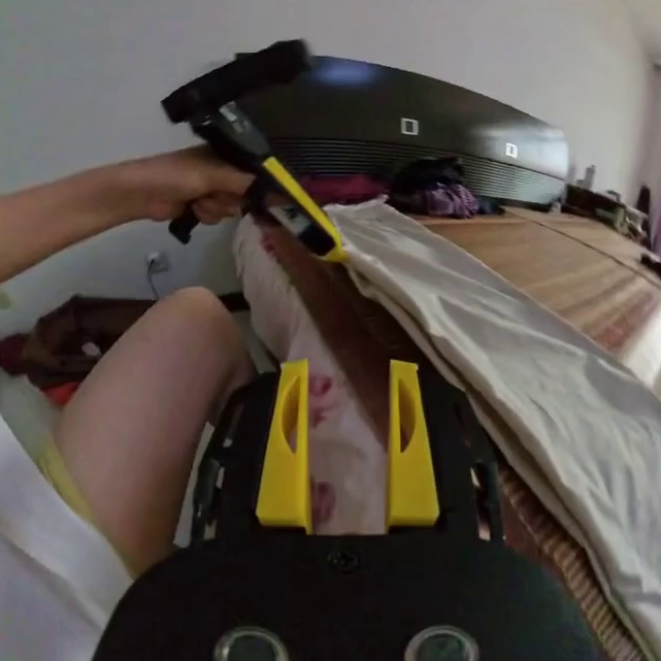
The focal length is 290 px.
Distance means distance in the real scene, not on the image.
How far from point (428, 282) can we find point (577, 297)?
0.436 meters

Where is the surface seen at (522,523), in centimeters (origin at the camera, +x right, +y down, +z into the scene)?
(17.9, 18.2, 20.5)

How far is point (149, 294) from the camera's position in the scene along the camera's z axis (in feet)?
5.096

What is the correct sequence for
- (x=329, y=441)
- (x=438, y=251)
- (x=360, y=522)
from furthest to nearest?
1. (x=438, y=251)
2. (x=329, y=441)
3. (x=360, y=522)

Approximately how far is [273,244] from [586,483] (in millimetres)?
800

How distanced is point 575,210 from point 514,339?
2.667 metres

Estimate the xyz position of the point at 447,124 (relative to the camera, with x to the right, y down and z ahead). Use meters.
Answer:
(0.663, -1.195, 1.377)

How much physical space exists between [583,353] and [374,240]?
0.492m

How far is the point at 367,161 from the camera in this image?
4.432 feet

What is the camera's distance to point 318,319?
0.484m

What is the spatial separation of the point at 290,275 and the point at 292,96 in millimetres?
1077

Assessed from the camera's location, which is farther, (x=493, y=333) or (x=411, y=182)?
(x=411, y=182)

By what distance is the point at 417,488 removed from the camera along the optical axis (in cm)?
6.3

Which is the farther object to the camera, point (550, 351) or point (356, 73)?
point (356, 73)

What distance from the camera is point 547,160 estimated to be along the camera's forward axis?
1.746m

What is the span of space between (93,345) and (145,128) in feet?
3.533

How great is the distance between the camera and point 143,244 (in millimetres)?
1397

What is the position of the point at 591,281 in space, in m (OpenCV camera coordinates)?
(0.787, -0.151, 0.670)

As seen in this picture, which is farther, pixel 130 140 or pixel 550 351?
pixel 130 140

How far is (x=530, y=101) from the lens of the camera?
1460 mm

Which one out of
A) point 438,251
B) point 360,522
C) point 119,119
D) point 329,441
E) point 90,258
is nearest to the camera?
point 360,522

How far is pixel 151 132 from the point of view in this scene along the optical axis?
107.0cm

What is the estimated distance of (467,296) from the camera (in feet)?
1.660
